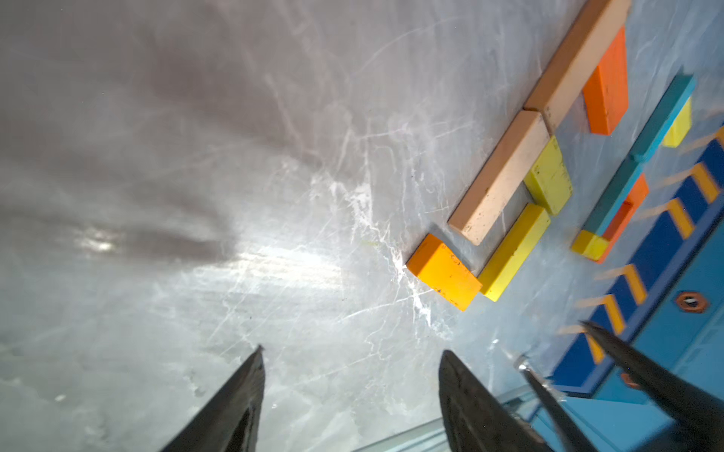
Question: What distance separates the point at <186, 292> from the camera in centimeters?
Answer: 11.1

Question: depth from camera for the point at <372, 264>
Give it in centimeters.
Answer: 16.2

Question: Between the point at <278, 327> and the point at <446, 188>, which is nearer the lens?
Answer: point at <278, 327>

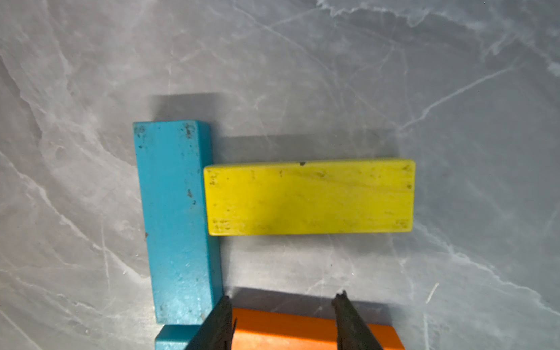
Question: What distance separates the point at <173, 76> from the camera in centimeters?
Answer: 11.1

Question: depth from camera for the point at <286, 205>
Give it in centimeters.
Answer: 9.9

